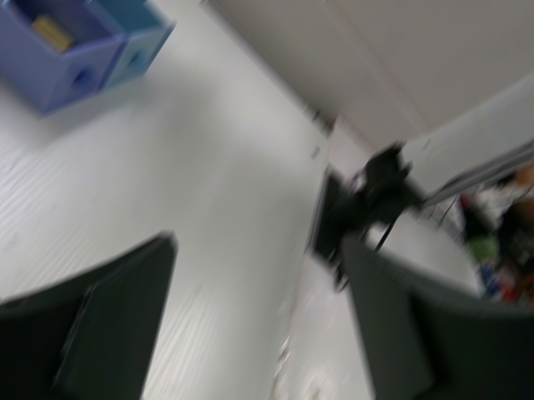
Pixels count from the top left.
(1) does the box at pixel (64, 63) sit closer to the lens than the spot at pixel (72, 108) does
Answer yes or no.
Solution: yes
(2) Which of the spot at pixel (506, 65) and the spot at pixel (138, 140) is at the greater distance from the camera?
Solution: Given the spot at pixel (506, 65) and the spot at pixel (138, 140), the farther one from the lens is the spot at pixel (506, 65).
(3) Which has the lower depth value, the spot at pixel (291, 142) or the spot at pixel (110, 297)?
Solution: Looking at the spot at pixel (291, 142) and the spot at pixel (110, 297), what sits nearer the lens is the spot at pixel (110, 297).
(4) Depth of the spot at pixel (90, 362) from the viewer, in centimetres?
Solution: Looking through the camera, the spot at pixel (90, 362) is about 8.0 cm away.
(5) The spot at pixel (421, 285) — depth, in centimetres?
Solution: The z-distance from the camera to the spot at pixel (421, 285) is 8.4 cm.
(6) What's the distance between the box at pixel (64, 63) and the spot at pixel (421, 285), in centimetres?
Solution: Measured point to point, the box at pixel (64, 63) and the spot at pixel (421, 285) are 28.5 cm apart.
